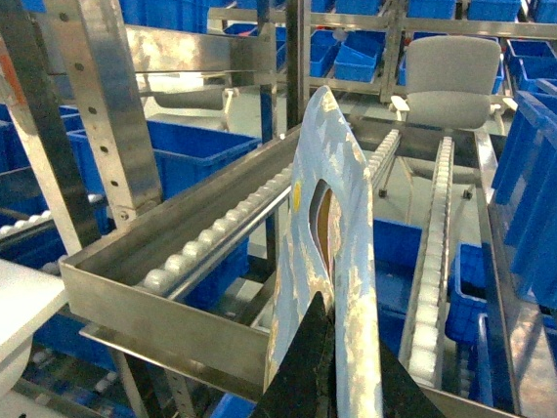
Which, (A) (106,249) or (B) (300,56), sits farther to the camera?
(B) (300,56)

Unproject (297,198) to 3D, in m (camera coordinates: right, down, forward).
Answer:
(0.007, -0.004, 0.148)

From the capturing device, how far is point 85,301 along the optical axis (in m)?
0.433

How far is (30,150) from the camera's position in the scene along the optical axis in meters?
0.511

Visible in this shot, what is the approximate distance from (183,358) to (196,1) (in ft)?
2.750

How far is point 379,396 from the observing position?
0.063m

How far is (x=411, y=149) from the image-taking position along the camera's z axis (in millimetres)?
1084

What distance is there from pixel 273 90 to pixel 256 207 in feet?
1.586

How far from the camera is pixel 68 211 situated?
550 millimetres

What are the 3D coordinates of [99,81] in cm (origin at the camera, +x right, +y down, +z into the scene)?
(-20.2, -14.4, 44.8)

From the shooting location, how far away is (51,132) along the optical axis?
0.505 meters

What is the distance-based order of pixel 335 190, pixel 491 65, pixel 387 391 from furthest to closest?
pixel 491 65, pixel 335 190, pixel 387 391

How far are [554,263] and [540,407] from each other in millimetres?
137

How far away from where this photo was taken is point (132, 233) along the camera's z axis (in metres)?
0.497

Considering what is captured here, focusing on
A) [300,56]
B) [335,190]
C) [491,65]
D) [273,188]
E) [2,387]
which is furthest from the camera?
[491,65]

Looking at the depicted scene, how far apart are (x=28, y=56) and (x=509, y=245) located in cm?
63.4

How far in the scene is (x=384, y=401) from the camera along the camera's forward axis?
0.063m

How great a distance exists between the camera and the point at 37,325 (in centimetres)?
56.3

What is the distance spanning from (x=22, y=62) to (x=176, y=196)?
24.3 centimetres

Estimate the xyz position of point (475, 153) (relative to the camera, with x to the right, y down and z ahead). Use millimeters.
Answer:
(498, -140, 964)

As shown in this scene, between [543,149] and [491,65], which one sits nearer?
[543,149]

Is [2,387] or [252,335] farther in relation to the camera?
[2,387]

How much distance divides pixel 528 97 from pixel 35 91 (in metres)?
0.647
